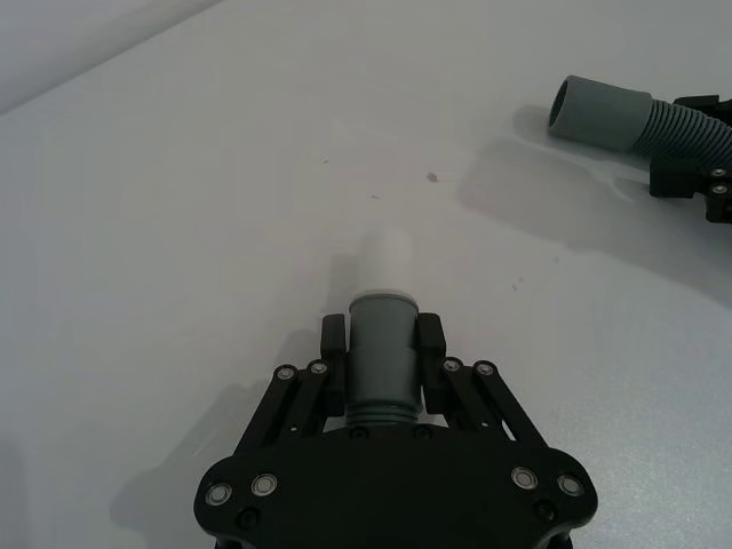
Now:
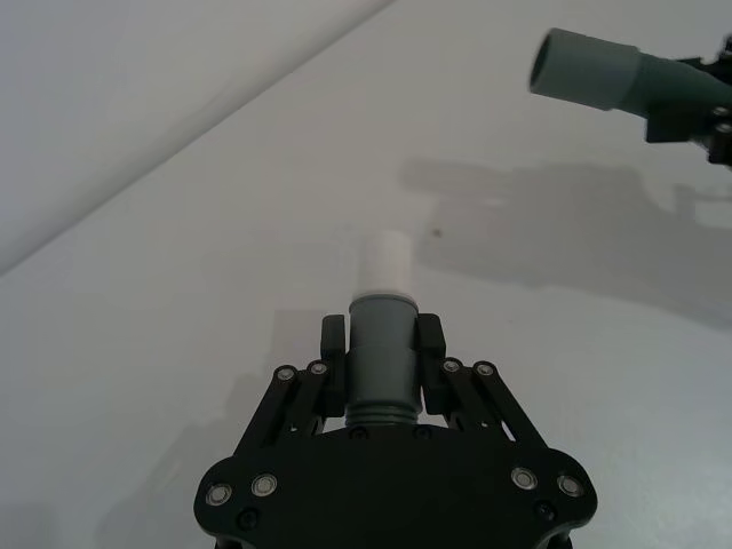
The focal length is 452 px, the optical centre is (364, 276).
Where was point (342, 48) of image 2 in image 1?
out of view
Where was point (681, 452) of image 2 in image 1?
[696, 435]
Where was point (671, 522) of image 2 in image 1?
[688, 517]
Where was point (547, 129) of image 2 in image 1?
[547, 67]
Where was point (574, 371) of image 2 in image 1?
[579, 340]
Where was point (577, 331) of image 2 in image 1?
[581, 294]
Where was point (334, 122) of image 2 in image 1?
[301, 38]
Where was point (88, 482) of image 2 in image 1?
out of view
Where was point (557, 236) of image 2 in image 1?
[559, 185]
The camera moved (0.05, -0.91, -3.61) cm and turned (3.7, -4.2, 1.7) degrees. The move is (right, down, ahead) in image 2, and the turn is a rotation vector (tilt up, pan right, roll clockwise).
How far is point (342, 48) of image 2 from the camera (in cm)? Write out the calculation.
Match in image 1: out of view, so can't triangulate
Depth ≈ 28.1 cm
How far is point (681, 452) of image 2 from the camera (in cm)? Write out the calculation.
Match in image 1: (696, 435)
Lens distortion: small
With the camera's turn undone = (696, 435) rotated by (-3.7, 4.2, -1.7) degrees = (765, 468)
Parallax in x = 765 - 681 = 84 px
Pixels from centre = 765 - 364 = 401 px
Depth = (focal length * move right - pixels from centre * move ahead) / parallax = (452 * 0.05 - 401 * (-3.61)) / 84 = (22.6 - (-1447.61)) / 84 = 1470.21 / 84 = 17.5 cm
